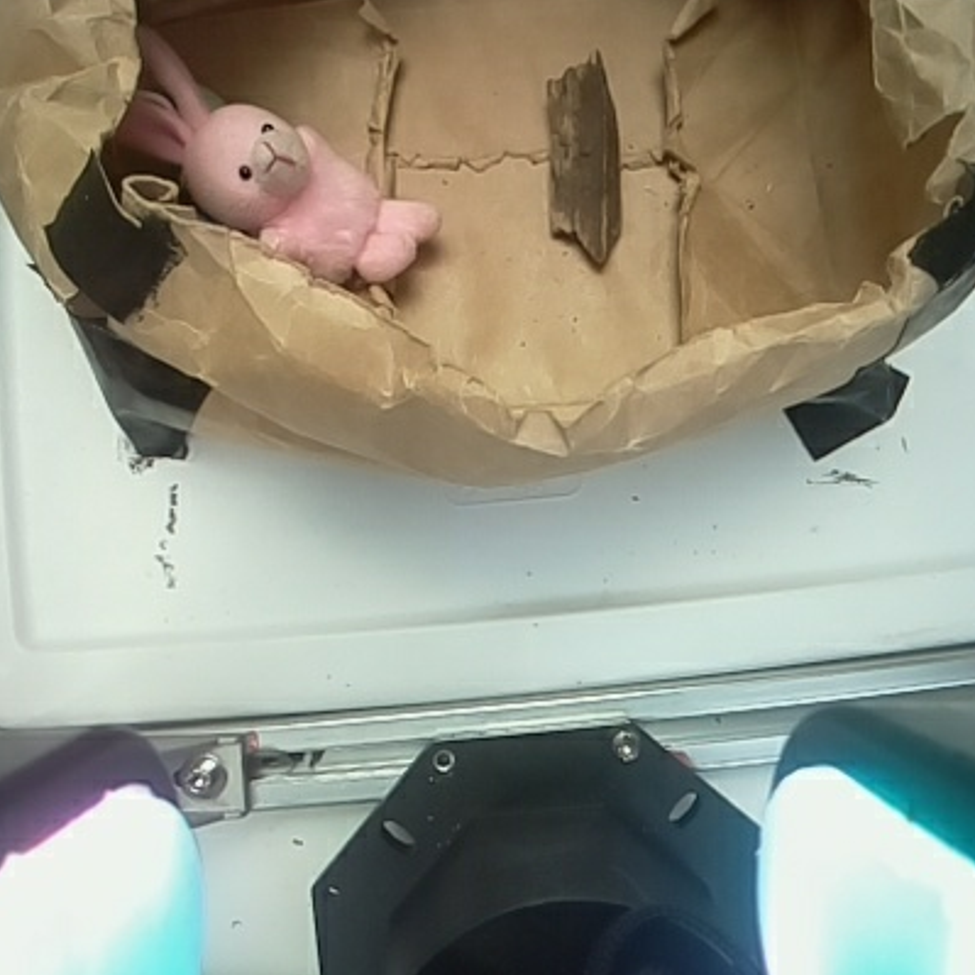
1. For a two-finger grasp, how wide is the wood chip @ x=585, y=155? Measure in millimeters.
Close to 25 millimeters.
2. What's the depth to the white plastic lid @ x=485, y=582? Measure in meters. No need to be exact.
0.28 meters.
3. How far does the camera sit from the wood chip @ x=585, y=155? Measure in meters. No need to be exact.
Depth: 0.28 meters.
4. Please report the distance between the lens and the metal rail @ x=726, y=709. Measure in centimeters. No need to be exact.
Looks like 28 centimeters.
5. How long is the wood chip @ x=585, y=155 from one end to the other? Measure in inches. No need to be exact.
It measures roughly 3 inches.
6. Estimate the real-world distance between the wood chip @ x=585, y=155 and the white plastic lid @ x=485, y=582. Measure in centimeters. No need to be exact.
It's about 15 centimeters.
